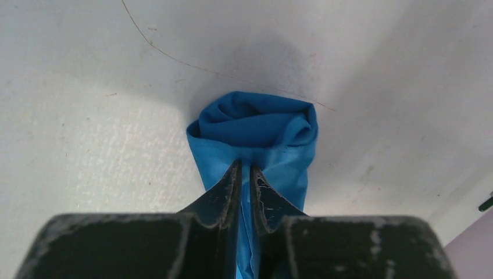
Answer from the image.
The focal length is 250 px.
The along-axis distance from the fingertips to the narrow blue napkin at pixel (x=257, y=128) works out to 0.017 metres.
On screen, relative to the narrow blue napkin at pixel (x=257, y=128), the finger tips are lower.
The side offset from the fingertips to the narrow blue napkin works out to 0.007 metres right.
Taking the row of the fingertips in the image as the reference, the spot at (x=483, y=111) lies above it.
